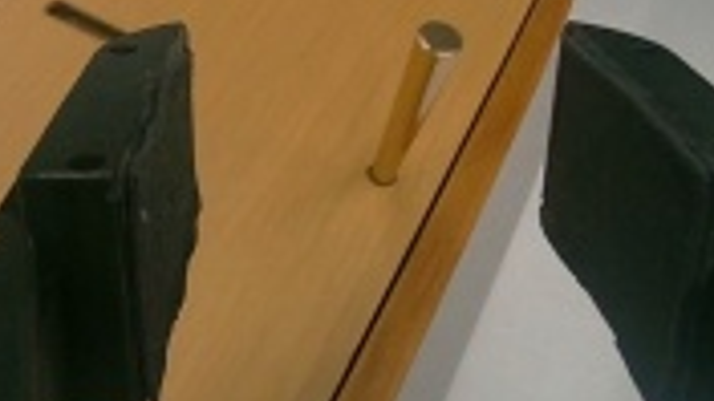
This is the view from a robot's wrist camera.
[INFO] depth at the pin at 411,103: 184 mm
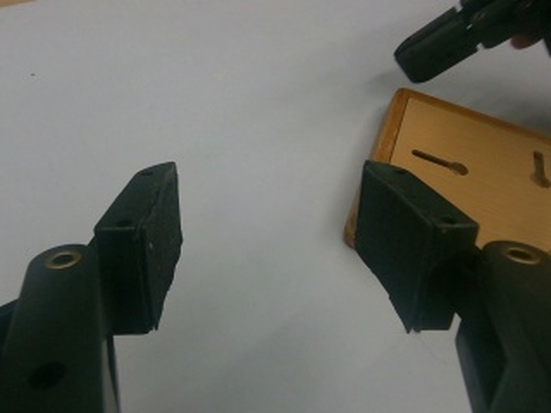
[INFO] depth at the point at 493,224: 215 mm
